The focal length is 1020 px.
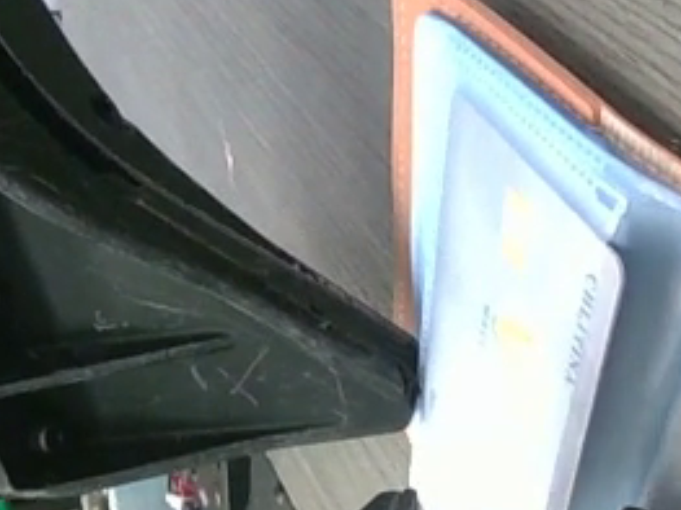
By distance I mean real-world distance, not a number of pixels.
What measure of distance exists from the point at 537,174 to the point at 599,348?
1.05 inches

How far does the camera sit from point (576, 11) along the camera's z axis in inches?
5.86

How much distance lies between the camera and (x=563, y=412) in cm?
14.0

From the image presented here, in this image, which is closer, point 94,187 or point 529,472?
point 529,472

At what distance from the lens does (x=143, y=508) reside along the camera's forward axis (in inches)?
26.62

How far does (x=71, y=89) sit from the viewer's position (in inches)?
8.12

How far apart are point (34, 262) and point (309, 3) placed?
9.4cm

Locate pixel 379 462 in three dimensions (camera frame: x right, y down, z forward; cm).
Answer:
(1.0, 5.3, 26.1)

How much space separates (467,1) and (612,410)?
0.074 m

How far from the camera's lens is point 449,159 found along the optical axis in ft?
0.551

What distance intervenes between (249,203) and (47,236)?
0.138 m

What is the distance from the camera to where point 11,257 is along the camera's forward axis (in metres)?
0.198

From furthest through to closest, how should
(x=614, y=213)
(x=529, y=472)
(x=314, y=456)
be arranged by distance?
(x=314, y=456) > (x=529, y=472) > (x=614, y=213)

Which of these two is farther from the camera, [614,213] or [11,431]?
[11,431]

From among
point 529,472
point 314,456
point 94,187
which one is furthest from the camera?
point 314,456

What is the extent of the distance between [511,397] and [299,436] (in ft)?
0.189

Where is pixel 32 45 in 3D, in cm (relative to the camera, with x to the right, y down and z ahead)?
(-5.5, -3.7, 20.5)

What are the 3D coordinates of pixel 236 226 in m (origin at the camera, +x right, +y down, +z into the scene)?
(-0.019, -0.005, 0.204)

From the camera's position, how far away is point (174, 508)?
546mm

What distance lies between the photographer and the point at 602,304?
0.418ft

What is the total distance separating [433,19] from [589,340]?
2.55 inches

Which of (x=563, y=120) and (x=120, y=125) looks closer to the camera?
(x=563, y=120)

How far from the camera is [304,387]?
0.647 feet
